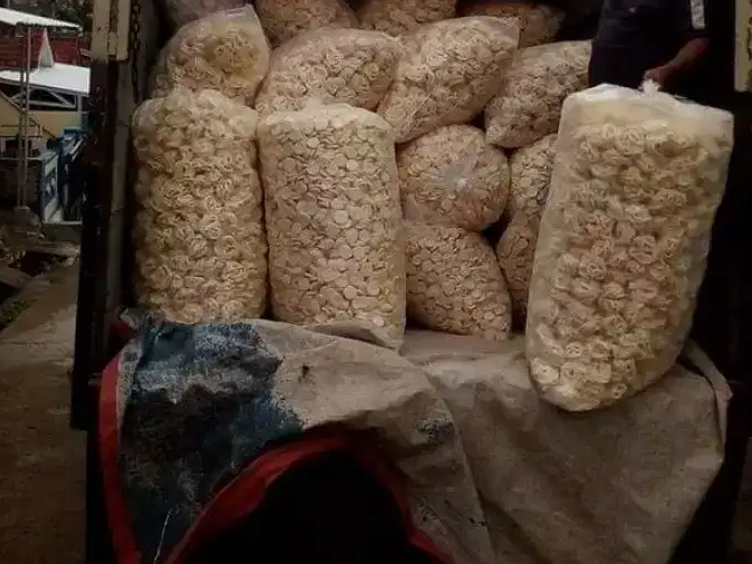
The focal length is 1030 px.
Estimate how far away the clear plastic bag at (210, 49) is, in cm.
260.9
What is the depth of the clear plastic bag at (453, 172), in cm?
252.1
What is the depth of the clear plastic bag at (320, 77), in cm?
259.2
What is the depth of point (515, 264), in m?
2.518
